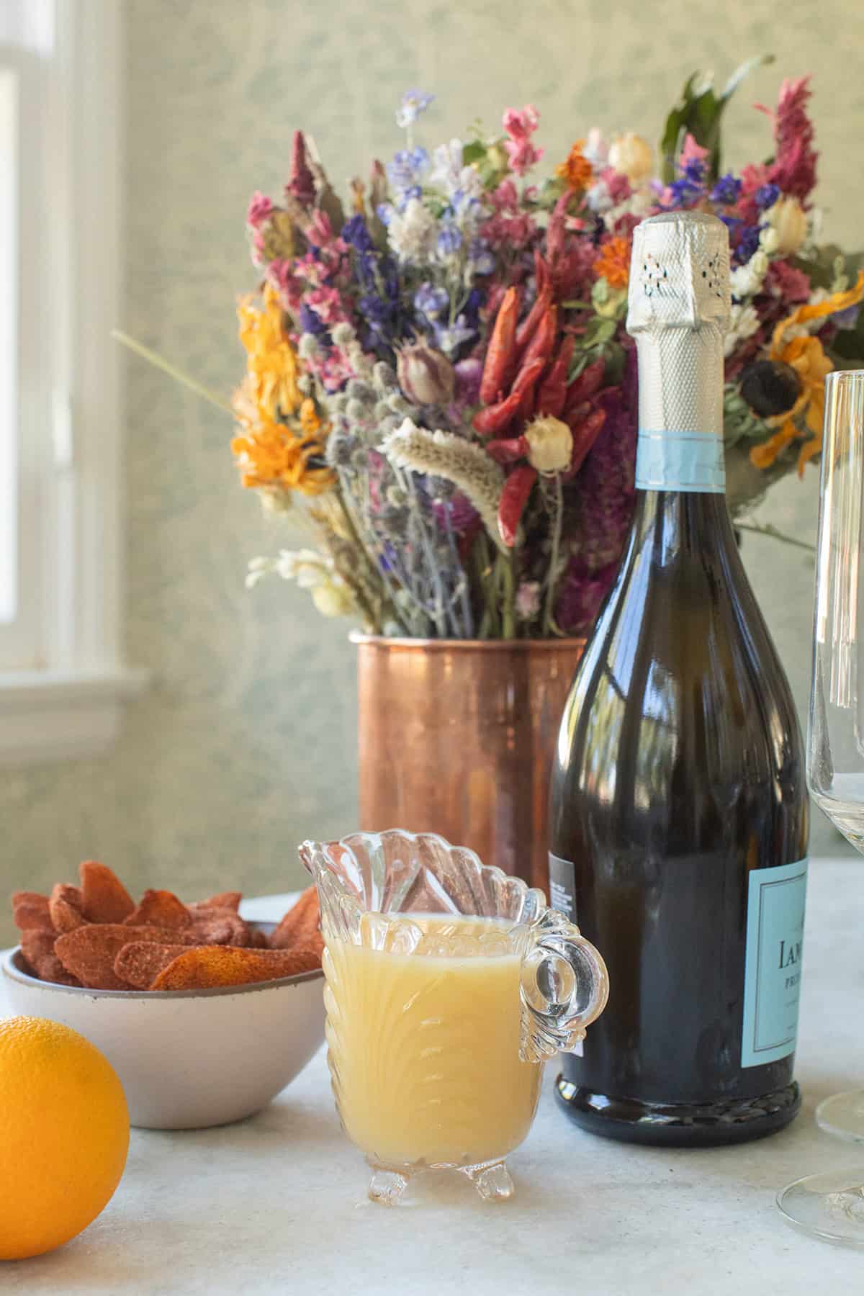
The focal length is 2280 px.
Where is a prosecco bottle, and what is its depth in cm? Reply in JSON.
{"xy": [685, 764], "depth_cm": 76.4}
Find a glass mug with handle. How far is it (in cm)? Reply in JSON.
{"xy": [443, 1004], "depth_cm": 70.9}
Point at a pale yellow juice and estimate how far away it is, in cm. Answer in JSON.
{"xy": [430, 1047], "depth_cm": 71.1}
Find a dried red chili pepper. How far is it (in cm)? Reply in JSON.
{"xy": [502, 349], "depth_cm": 87.4}
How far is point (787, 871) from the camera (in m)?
0.765
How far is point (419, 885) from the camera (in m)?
0.780
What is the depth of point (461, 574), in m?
0.931
